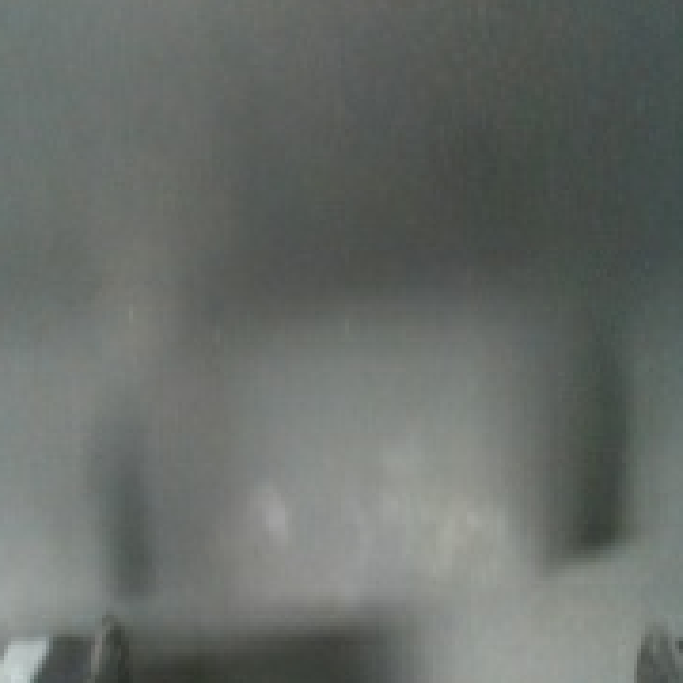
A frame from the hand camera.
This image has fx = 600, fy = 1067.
distance camera to pixel (669, 24) (cm) ... 8
pixel (533, 540) observed depth (cm) ... 10
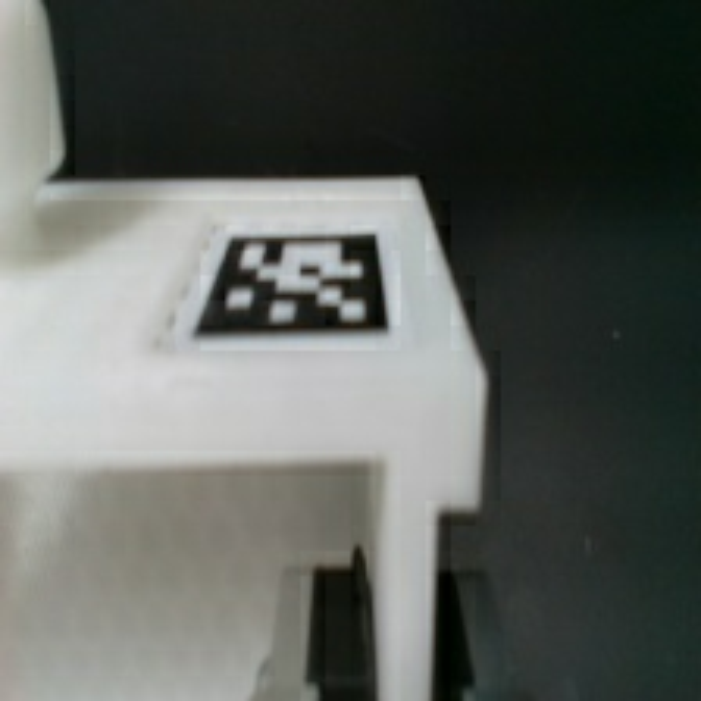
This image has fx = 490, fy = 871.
distance camera to pixel (680, 486) (cm) ... 11
pixel (627, 57) observed depth (cm) ... 9
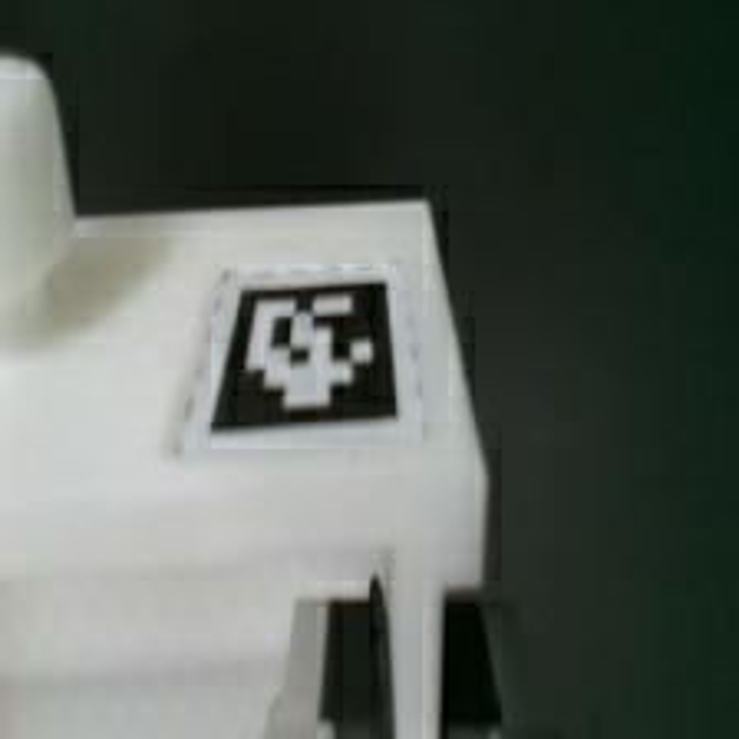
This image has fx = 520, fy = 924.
distance camera to pixel (463, 140) (cm) ... 14
pixel (595, 334) observed depth (cm) ... 16
